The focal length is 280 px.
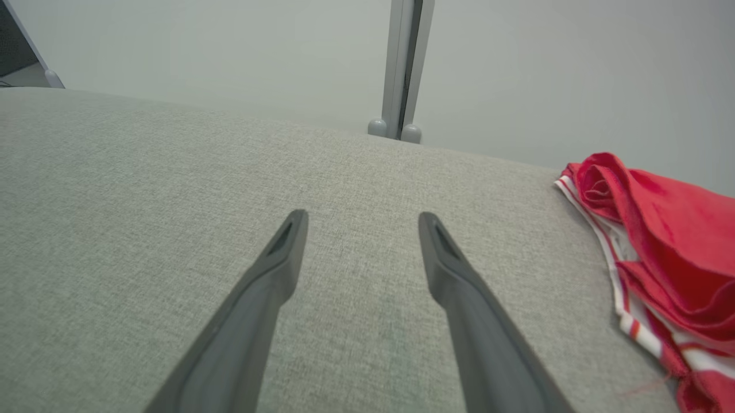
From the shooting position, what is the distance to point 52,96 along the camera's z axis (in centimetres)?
35.1

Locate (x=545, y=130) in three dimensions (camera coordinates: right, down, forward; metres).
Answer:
(0.316, -0.129, 0.483)

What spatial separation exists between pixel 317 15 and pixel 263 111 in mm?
243

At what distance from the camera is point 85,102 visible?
331 mm

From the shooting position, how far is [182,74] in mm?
629

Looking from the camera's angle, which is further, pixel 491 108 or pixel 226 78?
pixel 226 78

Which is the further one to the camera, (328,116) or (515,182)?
(328,116)

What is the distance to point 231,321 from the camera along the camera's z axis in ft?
0.207

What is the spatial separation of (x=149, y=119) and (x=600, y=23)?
23.05 inches

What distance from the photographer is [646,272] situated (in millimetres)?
144

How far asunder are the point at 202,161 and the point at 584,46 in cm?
51.8

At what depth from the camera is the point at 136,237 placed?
0.163 meters

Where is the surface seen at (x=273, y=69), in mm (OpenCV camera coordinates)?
(-183, -270, 556)

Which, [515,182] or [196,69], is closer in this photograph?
[515,182]

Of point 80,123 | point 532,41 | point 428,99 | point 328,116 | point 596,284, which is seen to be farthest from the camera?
point 328,116

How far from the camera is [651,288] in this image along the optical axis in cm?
13.5

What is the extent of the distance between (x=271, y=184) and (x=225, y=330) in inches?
6.25

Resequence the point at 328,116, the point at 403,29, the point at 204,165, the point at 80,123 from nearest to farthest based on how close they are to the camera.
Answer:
the point at 204,165, the point at 80,123, the point at 403,29, the point at 328,116

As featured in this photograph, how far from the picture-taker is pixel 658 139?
1.421 feet

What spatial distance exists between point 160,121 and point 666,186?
443mm

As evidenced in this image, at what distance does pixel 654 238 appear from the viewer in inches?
5.70

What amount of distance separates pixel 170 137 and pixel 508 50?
1.544 ft

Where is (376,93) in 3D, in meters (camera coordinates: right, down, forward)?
(0.023, -0.209, 0.531)
